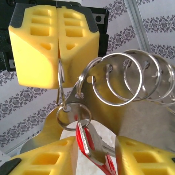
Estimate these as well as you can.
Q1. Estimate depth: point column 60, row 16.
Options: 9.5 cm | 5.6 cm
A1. 9.5 cm

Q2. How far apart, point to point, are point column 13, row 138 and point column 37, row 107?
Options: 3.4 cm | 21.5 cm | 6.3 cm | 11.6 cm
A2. 21.5 cm

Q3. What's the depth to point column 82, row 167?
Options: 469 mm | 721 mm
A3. 469 mm

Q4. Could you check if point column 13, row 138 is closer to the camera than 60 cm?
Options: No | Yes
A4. No

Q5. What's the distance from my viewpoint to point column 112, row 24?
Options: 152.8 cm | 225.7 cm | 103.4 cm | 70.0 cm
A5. 70.0 cm

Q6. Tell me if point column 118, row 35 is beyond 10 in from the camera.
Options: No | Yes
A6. Yes

